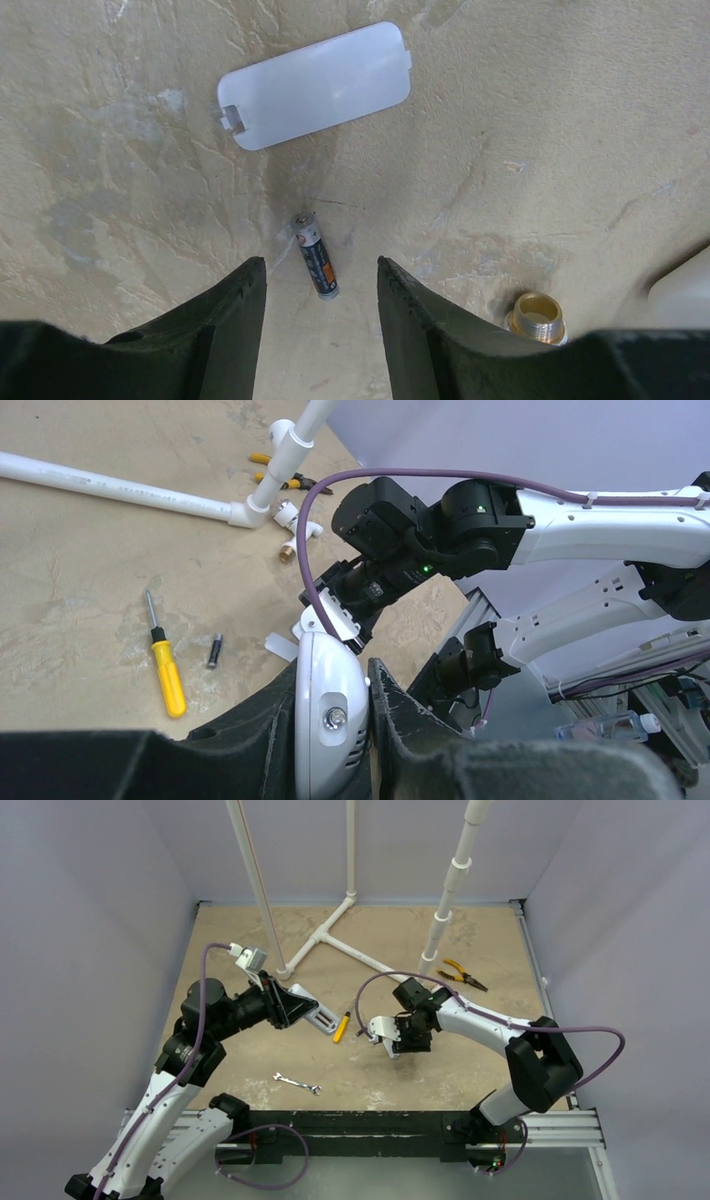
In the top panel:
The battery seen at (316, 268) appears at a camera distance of one hundred sixty-six millimetres.
